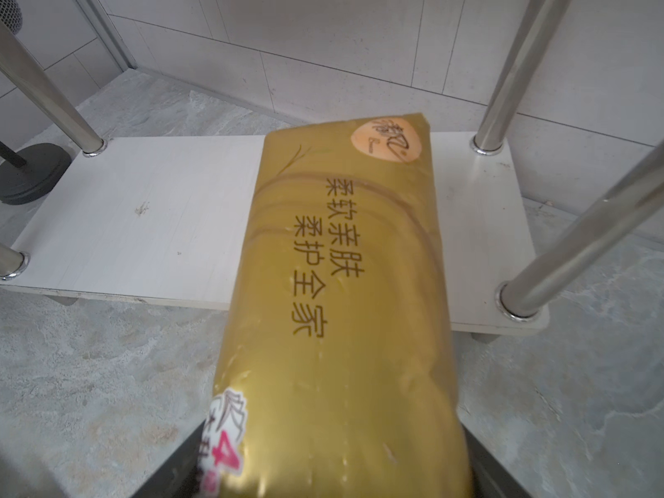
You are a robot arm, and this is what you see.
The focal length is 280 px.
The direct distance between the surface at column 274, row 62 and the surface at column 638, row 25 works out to 395mm.
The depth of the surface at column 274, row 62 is 432mm.
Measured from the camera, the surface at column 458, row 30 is 283mm away.
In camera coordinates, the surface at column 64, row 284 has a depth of 265mm.
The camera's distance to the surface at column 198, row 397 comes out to 263mm.
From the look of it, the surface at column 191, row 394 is 264mm from the camera.
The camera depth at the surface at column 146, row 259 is 269mm.
